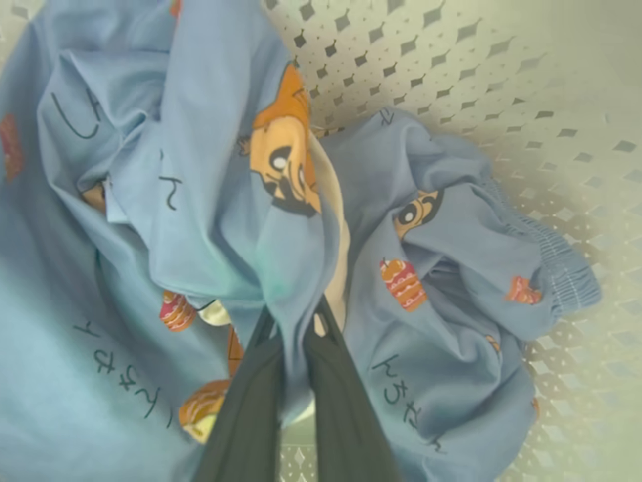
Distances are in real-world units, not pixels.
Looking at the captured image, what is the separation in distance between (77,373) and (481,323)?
13.6 cm

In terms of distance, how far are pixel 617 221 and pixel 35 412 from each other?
20.5 centimetres

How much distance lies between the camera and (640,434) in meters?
0.108

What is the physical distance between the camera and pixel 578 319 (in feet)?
0.423

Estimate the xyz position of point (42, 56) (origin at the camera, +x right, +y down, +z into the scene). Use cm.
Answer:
(-9.4, -6.2, 10.2)

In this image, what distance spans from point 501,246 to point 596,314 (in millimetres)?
54

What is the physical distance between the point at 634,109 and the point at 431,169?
5.7cm

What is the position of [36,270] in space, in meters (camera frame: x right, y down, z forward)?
(-0.093, 0.010, 0.102)

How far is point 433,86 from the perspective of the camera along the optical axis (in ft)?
0.368

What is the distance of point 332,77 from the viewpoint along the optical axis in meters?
0.114

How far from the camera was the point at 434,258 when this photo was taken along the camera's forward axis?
0.347ft

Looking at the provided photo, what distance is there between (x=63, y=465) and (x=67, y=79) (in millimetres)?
132

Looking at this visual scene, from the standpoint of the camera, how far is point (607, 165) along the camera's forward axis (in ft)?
0.355

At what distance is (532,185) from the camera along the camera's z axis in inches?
5.16

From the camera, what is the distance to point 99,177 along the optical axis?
0.374ft

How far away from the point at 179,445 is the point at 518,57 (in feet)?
0.559

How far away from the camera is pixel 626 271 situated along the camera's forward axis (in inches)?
4.49

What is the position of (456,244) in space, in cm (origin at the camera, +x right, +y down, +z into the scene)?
(4.2, 0.1, 10.5)
